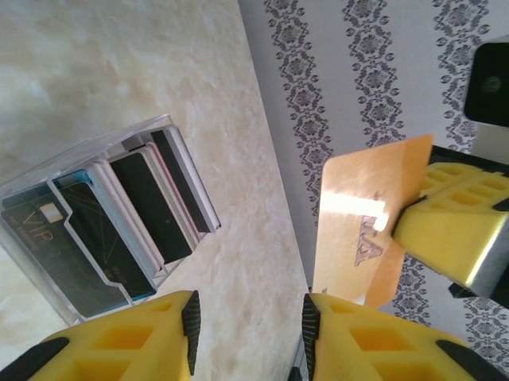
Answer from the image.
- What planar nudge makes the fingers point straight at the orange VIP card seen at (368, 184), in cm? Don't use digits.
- four centimetres to the right, then three centimetres up
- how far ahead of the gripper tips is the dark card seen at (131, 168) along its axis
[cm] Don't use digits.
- twelve centimetres
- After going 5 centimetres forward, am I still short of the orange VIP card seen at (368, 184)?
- no
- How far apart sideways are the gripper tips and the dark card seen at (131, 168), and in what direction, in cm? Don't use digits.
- eight centimetres to the left
